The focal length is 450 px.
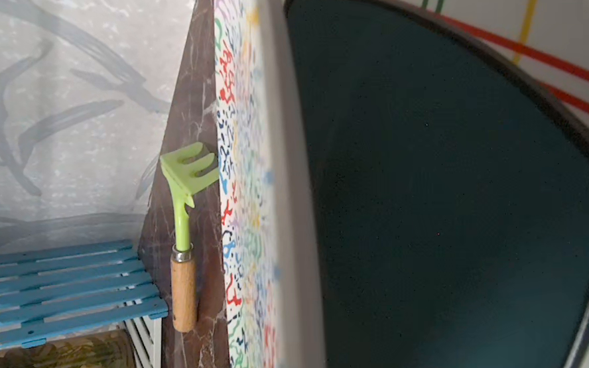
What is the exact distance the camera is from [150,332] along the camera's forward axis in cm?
54.6

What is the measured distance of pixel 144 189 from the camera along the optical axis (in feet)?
2.05

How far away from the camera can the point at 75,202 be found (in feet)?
1.97

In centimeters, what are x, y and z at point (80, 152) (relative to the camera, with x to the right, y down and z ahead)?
(-25.3, -3.5, 54.4)

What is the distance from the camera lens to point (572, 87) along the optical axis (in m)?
0.12

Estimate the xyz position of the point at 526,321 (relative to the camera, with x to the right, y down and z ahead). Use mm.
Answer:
(68, 37, 129)

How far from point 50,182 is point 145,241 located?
13.3 centimetres

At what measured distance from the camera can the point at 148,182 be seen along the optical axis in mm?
616

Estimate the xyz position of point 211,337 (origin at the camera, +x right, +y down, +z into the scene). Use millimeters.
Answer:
(-76, 131, 420)

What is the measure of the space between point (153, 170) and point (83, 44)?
7.69 inches

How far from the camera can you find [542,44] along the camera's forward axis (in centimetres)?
13.2

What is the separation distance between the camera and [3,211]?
57.0cm

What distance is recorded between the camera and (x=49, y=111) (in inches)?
19.26

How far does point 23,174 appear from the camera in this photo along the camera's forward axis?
54.0 centimetres

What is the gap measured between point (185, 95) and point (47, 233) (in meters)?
0.33

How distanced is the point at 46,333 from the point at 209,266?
0.20 metres
